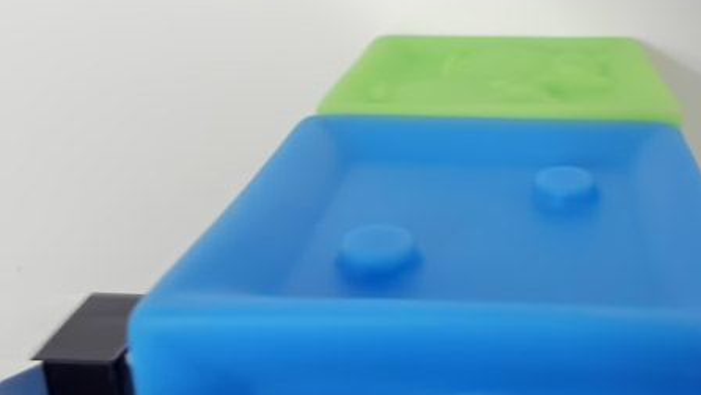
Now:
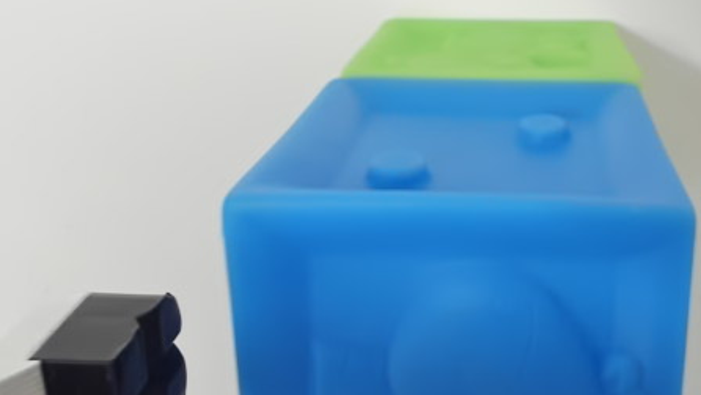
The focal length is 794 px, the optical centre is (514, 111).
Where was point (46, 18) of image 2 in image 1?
out of view
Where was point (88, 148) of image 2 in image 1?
[34, 181]
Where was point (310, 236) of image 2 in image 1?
[251, 361]
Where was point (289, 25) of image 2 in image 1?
[264, 42]
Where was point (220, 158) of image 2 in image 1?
[185, 192]
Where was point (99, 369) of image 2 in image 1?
on the gripper
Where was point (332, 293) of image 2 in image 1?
out of view
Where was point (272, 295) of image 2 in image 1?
out of view
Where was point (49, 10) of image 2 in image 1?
out of view
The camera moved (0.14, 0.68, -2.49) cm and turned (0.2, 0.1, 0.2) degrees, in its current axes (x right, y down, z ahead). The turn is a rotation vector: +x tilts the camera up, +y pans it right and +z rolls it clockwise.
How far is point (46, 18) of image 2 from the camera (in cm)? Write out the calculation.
In image 1: out of view, so can't triangulate
Estimated depth ≈ 18.6 cm
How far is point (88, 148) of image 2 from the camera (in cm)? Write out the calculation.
In image 1: (34, 181)
Lens distortion: small
Corrected for the turn = (34, 181) rotated by (-0.2, -0.1, -0.2) degrees = (32, 186)
Shift in x = 32 - 88 = -56 px
Pixels from centre = 32 - 514 = -482 px
Depth = (focal length * move right - pixels from centre * move ahead) / shift = (794 * 0.14 - (-482) * (-2.49)) / (-56) = (111.16 - 1200.18) / (-56) = -1089.02 / (-56) = 19.4 cm
